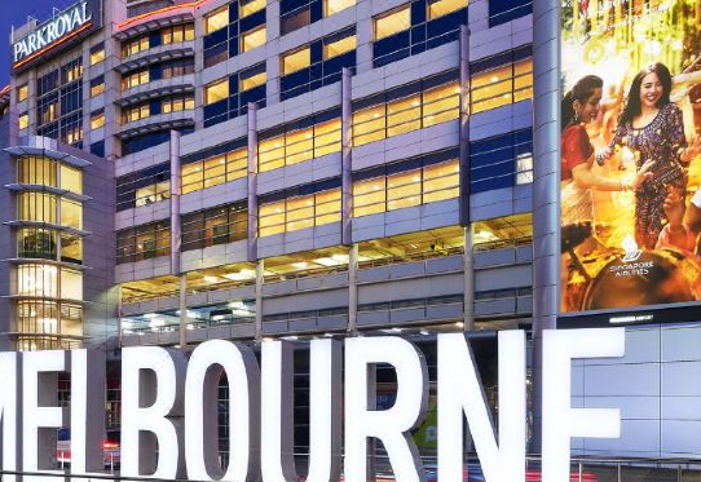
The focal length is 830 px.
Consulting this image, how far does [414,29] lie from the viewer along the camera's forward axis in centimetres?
5596

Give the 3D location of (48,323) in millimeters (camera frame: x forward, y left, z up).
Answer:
(72863, 26705, -7293)

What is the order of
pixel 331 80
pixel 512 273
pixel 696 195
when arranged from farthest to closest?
1. pixel 331 80
2. pixel 512 273
3. pixel 696 195

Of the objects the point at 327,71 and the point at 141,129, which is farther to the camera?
the point at 141,129

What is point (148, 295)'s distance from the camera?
76.7m

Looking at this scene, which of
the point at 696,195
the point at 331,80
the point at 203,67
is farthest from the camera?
the point at 203,67

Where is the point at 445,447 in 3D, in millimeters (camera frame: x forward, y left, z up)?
(14880, -1616, -3543)

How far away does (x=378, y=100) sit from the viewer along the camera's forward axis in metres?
56.6

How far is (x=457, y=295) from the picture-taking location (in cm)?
5377

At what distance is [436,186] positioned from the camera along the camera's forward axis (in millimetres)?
53137

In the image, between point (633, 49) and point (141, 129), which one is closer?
point (633, 49)

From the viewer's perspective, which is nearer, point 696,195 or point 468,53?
point 696,195

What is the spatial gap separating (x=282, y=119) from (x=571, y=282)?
112 ft

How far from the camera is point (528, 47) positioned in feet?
161

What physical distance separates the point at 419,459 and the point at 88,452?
311 inches

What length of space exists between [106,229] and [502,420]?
221 feet

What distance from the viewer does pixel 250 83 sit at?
66.9 metres

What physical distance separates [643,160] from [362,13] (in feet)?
106

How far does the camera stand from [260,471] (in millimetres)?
16677

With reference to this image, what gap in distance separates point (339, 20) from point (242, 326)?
25.0 m

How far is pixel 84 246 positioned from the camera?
246 ft

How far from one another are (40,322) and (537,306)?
169 feet

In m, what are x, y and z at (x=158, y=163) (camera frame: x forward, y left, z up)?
(72.67, 17.08, 6.89)
